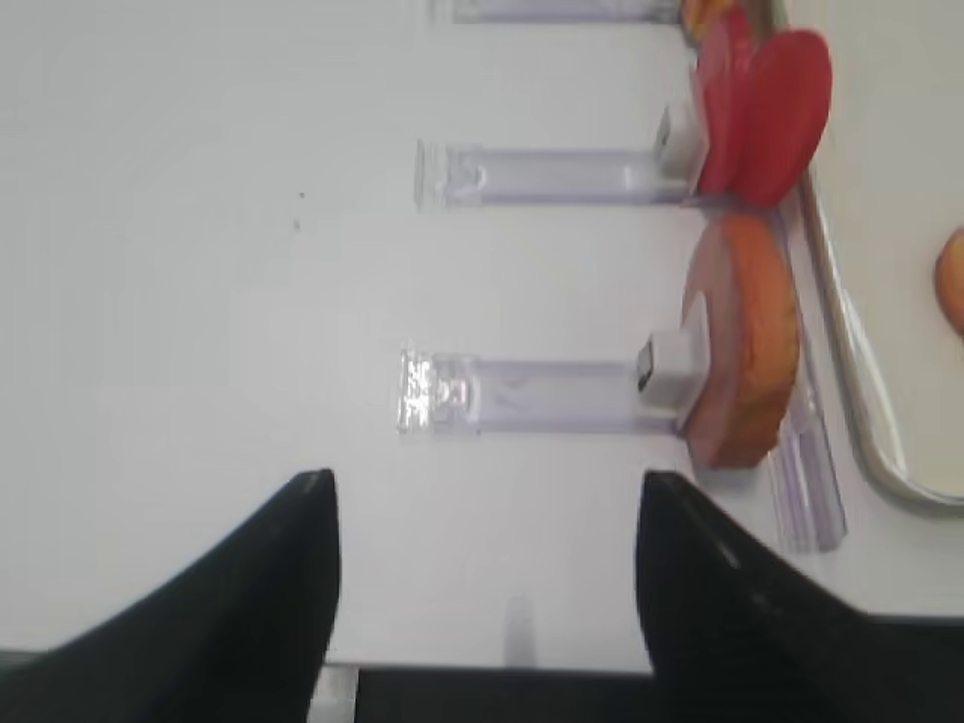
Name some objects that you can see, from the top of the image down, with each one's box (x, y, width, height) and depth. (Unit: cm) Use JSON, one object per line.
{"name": "beige tray", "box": [777, 0, 187, 506], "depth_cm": 39.0}
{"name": "clear plastic tube", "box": [414, 143, 279, 66], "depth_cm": 40.2}
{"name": "orange round disc", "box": [682, 215, 118, 253], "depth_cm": 25.3}
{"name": "clear plastic tube", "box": [398, 349, 277, 85], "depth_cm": 34.3}
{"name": "clear plastic tube", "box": [770, 363, 77, 190], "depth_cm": 31.3}

